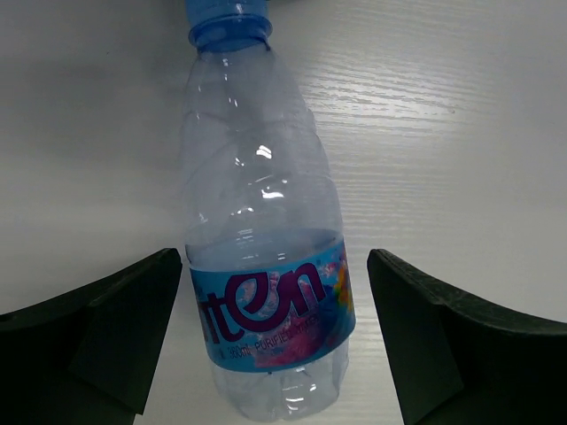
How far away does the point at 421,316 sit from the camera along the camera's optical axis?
0.094m

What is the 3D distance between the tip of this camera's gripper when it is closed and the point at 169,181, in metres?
0.064

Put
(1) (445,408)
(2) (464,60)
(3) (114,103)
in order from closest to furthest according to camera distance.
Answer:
(1) (445,408), (3) (114,103), (2) (464,60)

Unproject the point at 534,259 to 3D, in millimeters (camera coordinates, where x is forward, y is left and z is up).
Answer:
(199, -145, -25)

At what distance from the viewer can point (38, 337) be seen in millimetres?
66

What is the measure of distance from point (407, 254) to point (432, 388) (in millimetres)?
108

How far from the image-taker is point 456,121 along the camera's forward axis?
0.605 feet

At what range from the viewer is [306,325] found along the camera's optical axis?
0.118m

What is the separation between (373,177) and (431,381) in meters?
0.113

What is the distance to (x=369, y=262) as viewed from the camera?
5.93 inches

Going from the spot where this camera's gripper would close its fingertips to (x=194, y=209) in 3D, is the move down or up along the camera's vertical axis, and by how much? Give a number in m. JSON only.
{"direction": "up", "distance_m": 0.020}

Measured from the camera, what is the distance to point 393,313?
11.7 cm

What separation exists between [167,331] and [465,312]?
0.145 metres

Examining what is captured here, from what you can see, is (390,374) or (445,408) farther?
(390,374)

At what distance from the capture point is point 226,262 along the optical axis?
12.0 centimetres

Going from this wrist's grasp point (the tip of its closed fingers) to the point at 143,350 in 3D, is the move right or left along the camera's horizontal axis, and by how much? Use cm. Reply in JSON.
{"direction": "left", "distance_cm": 4.1}

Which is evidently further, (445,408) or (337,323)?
(337,323)

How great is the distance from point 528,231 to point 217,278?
7.14 inches

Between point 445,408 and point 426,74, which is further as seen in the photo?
point 426,74

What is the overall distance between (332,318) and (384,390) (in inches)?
4.09

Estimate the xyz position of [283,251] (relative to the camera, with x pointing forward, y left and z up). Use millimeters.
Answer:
(120, 1, -12)

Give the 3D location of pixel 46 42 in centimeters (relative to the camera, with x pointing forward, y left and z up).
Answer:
(15.4, 10.8, 7.9)

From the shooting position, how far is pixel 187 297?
175 mm

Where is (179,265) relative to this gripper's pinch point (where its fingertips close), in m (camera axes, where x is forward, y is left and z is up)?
(0.004, 0.041, -0.005)

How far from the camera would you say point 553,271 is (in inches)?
7.95

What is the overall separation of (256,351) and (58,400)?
0.192 feet

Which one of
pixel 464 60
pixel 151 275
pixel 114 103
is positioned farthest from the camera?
pixel 464 60
